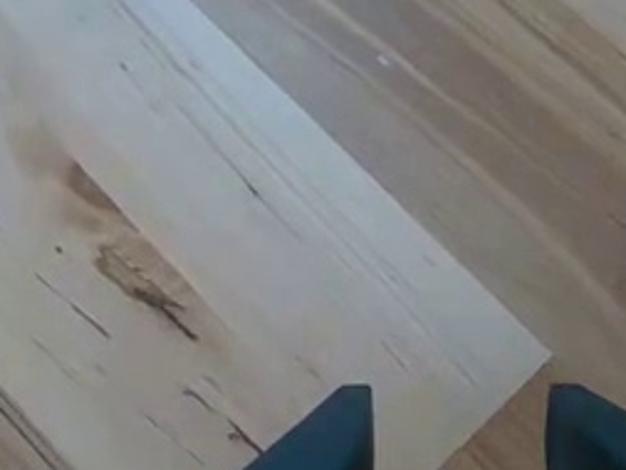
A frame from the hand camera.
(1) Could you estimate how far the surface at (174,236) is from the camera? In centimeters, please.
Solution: 18 centimeters
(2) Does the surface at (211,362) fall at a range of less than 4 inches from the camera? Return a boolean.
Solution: false
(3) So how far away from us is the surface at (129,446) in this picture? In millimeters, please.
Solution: 177 millimeters
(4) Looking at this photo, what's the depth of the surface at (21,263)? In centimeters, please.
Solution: 19 centimeters
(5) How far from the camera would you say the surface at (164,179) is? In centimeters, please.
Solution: 18 centimeters
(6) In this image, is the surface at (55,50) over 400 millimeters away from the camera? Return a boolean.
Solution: false
